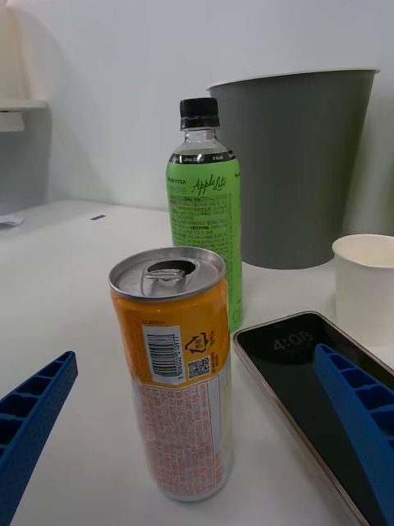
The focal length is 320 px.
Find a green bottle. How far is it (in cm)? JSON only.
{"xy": [204, 205], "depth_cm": 25.4}
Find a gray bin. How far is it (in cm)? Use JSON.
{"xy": [299, 163], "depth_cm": 36.4}
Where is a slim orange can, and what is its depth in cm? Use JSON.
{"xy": [180, 370], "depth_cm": 13.5}
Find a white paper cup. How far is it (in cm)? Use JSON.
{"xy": [367, 283], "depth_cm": 25.3}
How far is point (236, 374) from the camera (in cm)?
26.4
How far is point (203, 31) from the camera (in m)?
0.544
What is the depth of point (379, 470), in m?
0.089
